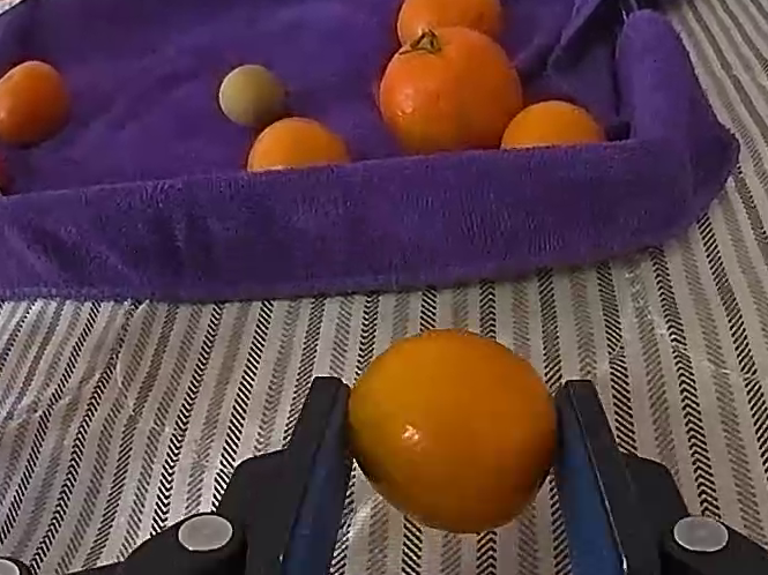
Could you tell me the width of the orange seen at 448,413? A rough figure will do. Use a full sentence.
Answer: From the image, the width of the orange seen at 448,413 is estimated at 34 millimetres.
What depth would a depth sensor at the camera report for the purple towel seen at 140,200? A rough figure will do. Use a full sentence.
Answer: The depth of the purple towel seen at 140,200 is 186 millimetres.
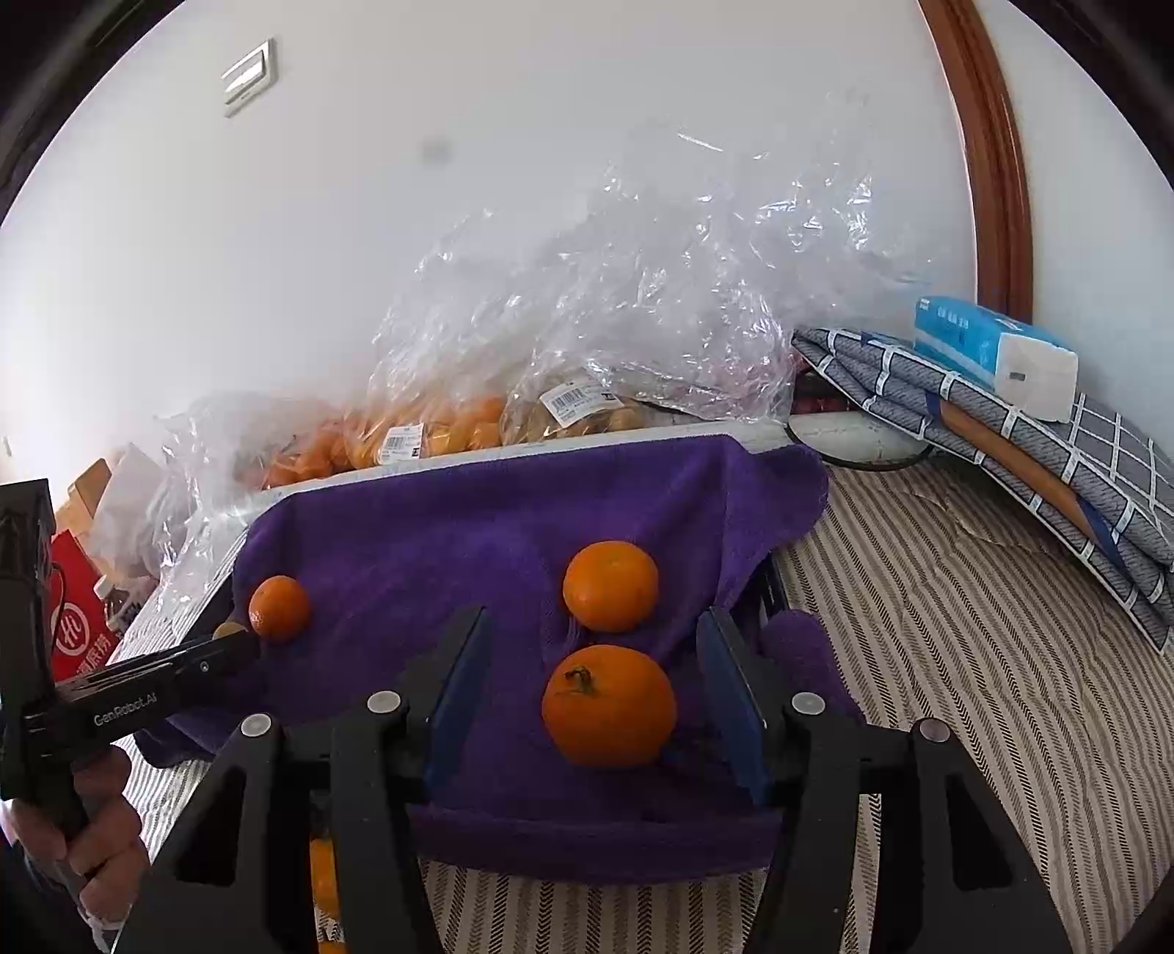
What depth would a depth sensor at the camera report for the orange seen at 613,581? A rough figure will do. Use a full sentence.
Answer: The depth of the orange seen at 613,581 is 178 millimetres.
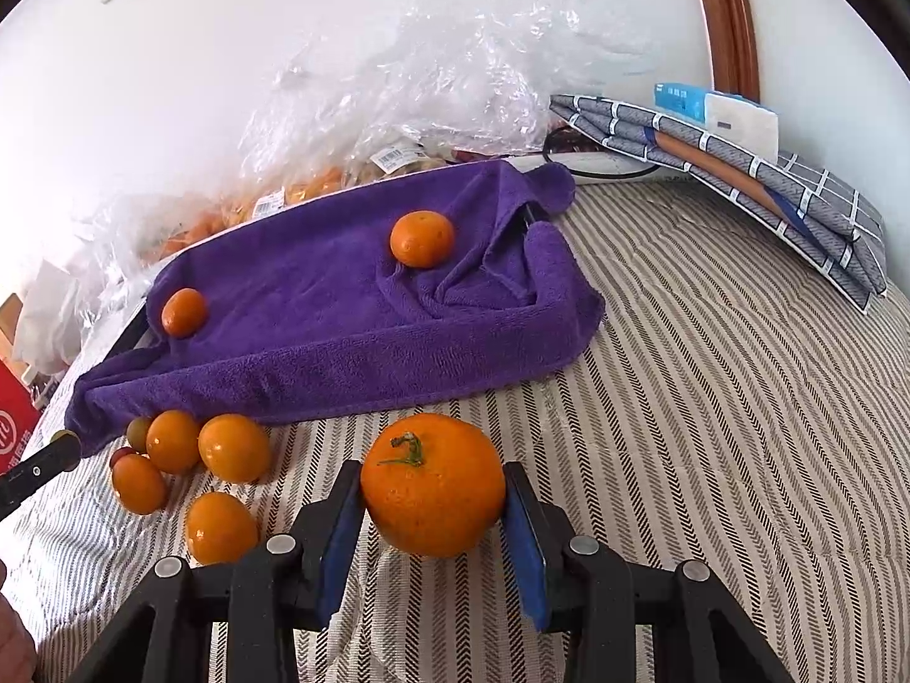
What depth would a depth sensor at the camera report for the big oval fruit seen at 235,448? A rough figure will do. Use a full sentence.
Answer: The depth of the big oval fruit seen at 235,448 is 148 millimetres.
